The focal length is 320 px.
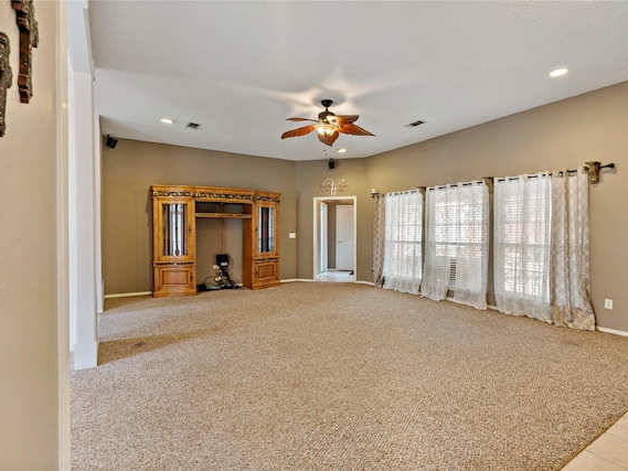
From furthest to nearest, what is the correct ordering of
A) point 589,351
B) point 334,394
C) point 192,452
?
point 589,351
point 334,394
point 192,452

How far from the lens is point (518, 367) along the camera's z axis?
2.85 metres

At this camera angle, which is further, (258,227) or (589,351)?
(258,227)

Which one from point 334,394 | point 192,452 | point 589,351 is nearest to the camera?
point 192,452

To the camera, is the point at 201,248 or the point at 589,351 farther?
the point at 201,248

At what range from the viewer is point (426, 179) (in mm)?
5924

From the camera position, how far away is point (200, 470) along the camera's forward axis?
170 centimetres

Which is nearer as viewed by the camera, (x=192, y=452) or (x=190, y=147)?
(x=192, y=452)

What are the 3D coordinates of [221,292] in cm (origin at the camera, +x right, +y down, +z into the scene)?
(-177, 110, 624)

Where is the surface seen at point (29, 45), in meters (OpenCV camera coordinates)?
(-0.68, -0.45, 0.79)

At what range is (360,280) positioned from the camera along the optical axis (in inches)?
288

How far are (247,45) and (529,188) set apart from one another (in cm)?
398

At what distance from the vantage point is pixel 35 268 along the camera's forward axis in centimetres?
93

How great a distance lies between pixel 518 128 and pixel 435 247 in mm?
2214

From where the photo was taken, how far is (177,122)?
507 cm

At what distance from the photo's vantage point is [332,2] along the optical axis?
2.42m

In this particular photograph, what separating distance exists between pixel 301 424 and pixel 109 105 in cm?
461

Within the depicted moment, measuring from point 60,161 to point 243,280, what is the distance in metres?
6.00

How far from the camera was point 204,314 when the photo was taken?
4657mm

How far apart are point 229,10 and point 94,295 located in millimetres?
2686

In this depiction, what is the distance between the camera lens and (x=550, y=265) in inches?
163

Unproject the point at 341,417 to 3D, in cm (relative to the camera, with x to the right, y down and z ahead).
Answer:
(18, 121, 214)

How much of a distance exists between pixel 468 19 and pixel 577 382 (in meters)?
3.06
